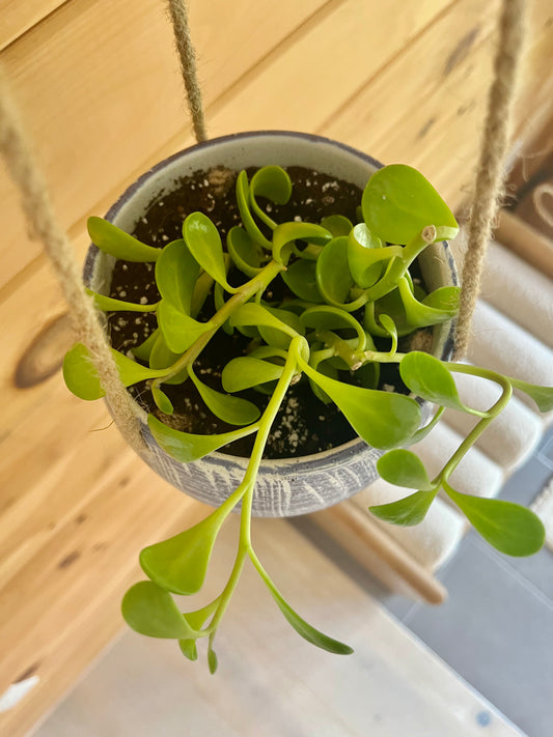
Question: Quick one: depth of the plant stem at pixel (250, 482) in mm?
Answer: 370 mm.

Question: Tell me how far it is between the plant stem at pixel (250, 482) and the green leaf at pixel (371, 410). Report lengths in mm.
Answer: 54 mm.

Question: What's the z-distance of the point at (324, 274) from the camera in mm?
Answer: 417 mm.

Question: Estimate how far the point at (324, 274) lies from the weeping jade plant at pixel (292, 351) in the physical scene. Report lengths in mm.
Answer: 49 mm.

Question: Tell me the distance from the viewpoint to the green leaf at pixel (371, 410). Report lengths in mm.
Answer: 368 mm.

